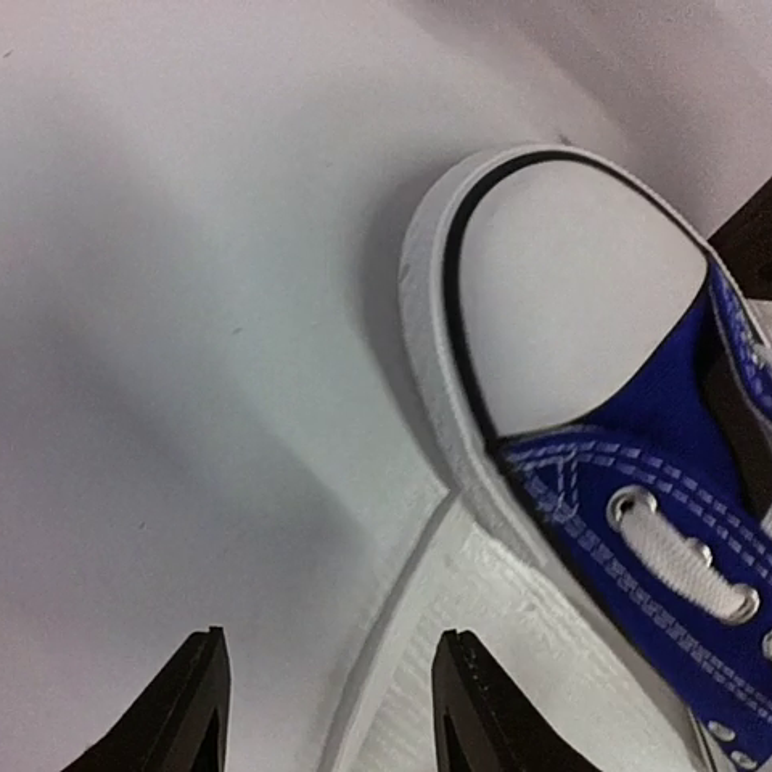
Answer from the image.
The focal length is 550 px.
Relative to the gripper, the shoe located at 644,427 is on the right.
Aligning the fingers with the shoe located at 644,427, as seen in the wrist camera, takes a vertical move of 37 mm up.
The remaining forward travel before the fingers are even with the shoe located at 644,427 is 19 mm.
